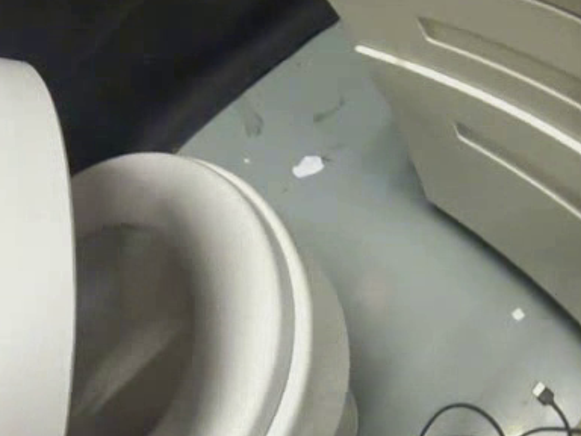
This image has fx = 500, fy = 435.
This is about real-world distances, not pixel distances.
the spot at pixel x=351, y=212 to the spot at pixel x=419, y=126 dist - 325 millimeters
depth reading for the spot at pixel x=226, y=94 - 1050 millimeters
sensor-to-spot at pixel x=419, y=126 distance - 493 millimeters
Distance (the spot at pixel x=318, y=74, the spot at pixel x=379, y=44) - 612 millimeters
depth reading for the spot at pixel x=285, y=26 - 1042 millimeters
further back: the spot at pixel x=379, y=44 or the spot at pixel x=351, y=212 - the spot at pixel x=351, y=212
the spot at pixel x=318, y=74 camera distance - 988 millimeters
